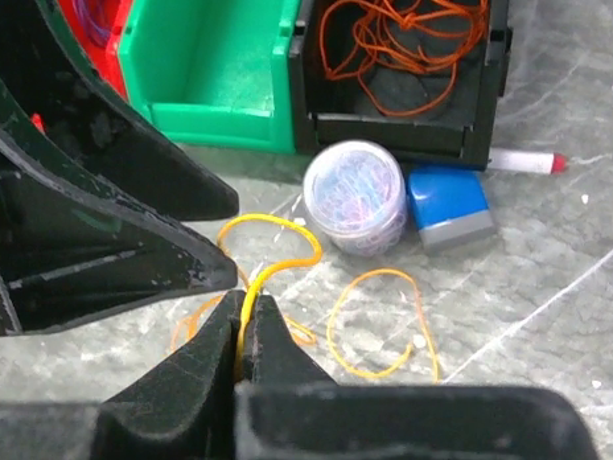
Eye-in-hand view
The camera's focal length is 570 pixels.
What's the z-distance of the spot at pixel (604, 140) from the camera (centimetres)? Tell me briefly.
Maybe 36.0 centimeters.
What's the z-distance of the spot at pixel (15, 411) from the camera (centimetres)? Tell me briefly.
Maybe 3.2 centimeters.
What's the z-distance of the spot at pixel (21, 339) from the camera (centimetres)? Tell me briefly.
Maybe 43.1 centimeters.
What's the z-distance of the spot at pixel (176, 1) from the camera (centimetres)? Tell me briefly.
Maybe 41.8 centimeters.
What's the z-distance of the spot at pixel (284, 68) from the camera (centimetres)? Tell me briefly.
Maybe 34.7 centimeters.
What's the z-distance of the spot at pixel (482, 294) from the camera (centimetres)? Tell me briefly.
Maybe 35.4 centimeters.
